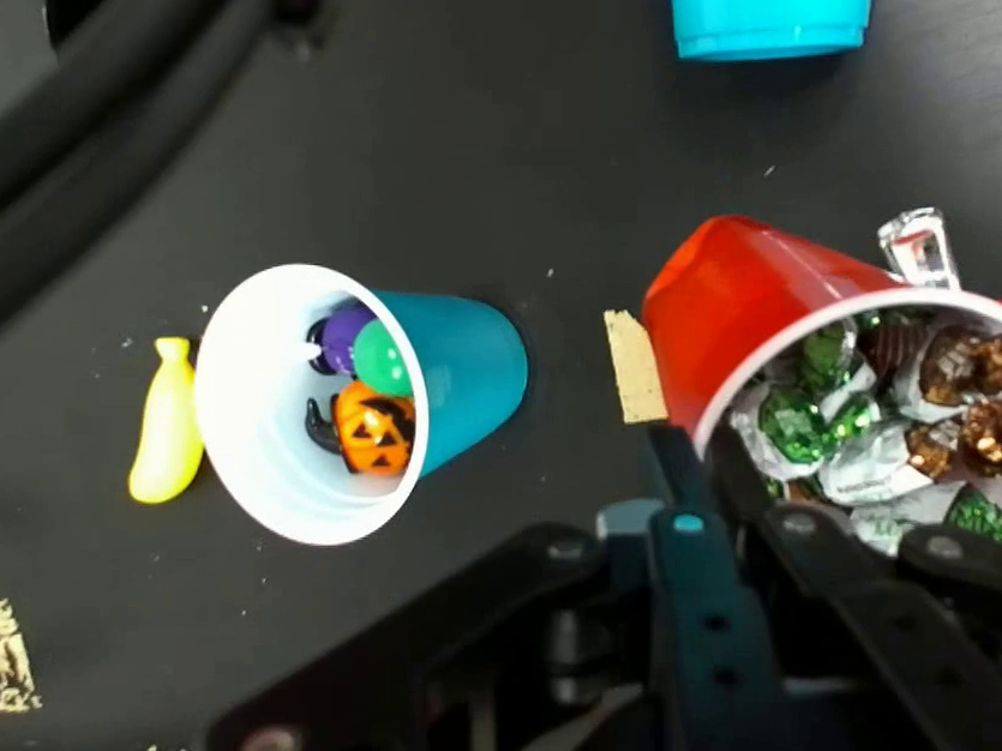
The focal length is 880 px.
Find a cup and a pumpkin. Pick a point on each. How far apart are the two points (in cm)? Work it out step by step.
Cup: pixel (322, 504), depth ≈ 33.0 cm
Pumpkin: pixel (370, 436), depth ≈ 33.4 cm
Gap in the image plane ≈ 3.1 cm
Depth gap = 33.4 - 33.0 = 0.4 cm
Straight-line distance = √(gap in the image plane² + depth gap²) = √(3.1² + 0.4²) = 3.1 cm
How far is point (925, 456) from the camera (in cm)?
18.1
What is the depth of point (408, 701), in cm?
9.2
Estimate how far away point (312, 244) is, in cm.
43.9
